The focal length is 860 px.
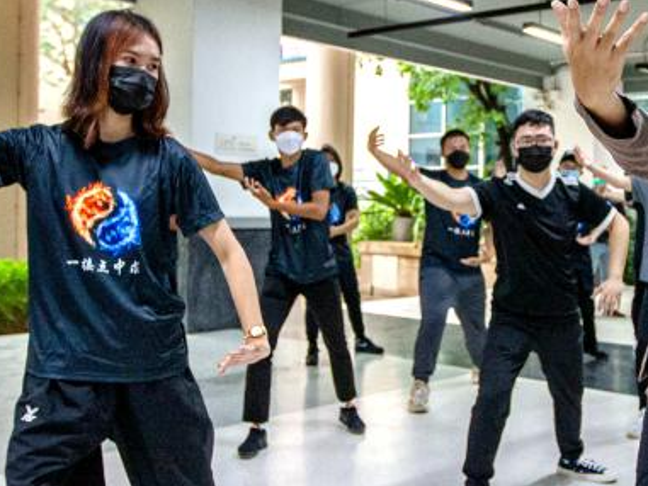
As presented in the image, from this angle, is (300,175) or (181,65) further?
(181,65)

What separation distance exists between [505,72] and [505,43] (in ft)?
3.21

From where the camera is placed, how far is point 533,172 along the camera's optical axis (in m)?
3.40

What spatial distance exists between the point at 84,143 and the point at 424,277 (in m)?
3.35

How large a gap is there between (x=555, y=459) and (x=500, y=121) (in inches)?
488

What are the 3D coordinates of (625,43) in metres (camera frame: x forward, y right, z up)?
(1.56, 0.56, 0.37)

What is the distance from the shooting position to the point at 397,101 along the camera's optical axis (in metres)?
24.7

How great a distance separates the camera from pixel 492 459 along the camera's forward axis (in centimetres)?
332

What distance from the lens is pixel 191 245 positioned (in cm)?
911

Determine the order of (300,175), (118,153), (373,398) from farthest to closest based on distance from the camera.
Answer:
(373,398) > (300,175) > (118,153)

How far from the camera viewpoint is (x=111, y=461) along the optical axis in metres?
4.18

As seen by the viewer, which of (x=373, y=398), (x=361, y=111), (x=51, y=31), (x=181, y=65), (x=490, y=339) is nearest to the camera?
(x=490, y=339)

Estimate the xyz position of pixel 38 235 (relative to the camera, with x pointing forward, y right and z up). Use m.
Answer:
(2.11, -0.68, 0.02)

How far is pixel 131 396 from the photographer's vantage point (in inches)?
84.0

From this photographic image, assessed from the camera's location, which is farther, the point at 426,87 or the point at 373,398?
the point at 426,87

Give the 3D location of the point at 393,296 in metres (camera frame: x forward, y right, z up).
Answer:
(13.03, 1.10, -0.82)

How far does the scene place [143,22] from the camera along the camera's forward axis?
2.20 metres

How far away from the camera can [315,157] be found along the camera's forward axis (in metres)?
4.59

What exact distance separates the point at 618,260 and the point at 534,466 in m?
1.05

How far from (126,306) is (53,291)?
18 centimetres

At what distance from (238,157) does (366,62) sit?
11.7 metres

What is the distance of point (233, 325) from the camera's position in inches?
378

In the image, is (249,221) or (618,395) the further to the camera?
(249,221)
